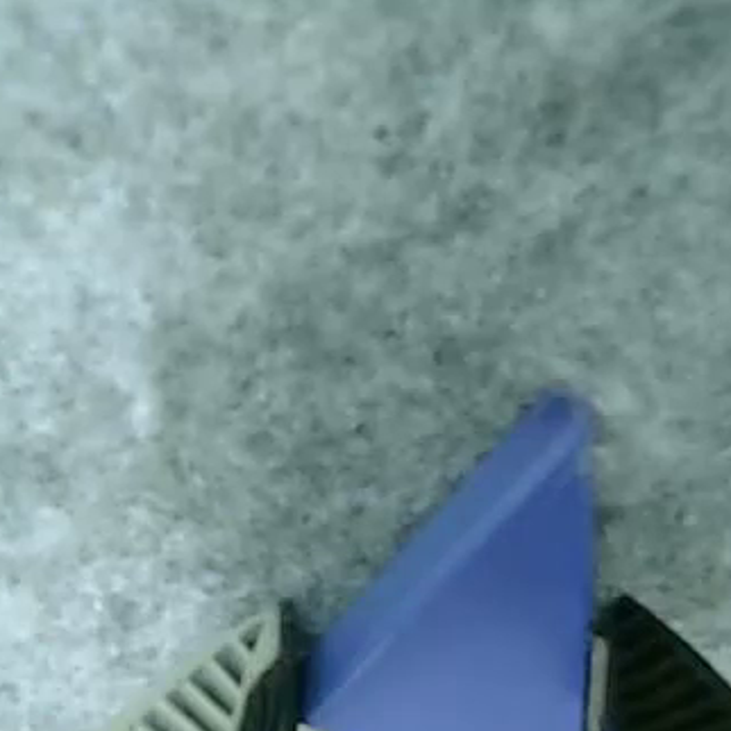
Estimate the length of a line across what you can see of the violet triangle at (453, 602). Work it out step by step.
Real size ≈ 2.6 cm
Edges: (358, 600), (592, 607)
Size in the image = √((592 - 358)² + (607 - 600)²) = 234 px
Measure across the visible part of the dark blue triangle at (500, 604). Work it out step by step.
Real size ≈ 2.6 cm
Edges: (358, 601), (591, 607)
Size in the image = √((591 - 358)² + (607 - 601)²) = 233 px
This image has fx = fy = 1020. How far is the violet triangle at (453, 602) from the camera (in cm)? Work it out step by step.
Distance from the camera = focal length · real size / size in the image = 1020 · 2.6 / 234 = 11.3 cm
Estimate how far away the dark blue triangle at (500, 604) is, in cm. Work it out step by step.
Distance from the camera = focal length · real size / size in the image = 1020 · 2.6 / 233 = 11.4 cm
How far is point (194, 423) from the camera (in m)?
0.100
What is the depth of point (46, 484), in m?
0.103
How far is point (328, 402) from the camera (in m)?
0.100
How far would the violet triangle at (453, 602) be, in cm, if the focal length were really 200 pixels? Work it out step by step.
Distance from the camera = focal length · real size / size in the image = 200 · 2.6 / 234 = 2.2 cm
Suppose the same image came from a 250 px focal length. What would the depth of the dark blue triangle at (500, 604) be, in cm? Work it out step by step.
Distance from the camera = focal length · real size / size in the image = 250 · 2.6 / 233 = 2.8 cm
